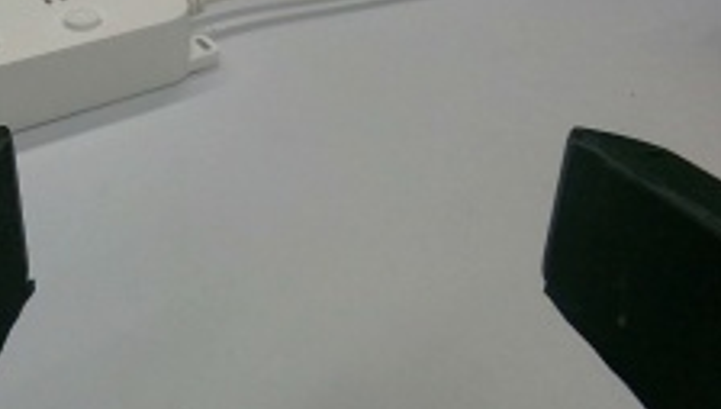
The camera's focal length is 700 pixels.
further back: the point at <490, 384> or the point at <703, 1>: the point at <703, 1>
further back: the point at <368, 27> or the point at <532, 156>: the point at <368, 27>
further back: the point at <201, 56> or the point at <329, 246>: the point at <201, 56>
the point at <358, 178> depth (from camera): 26.9 centimetres
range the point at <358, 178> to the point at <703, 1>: 26.8 centimetres
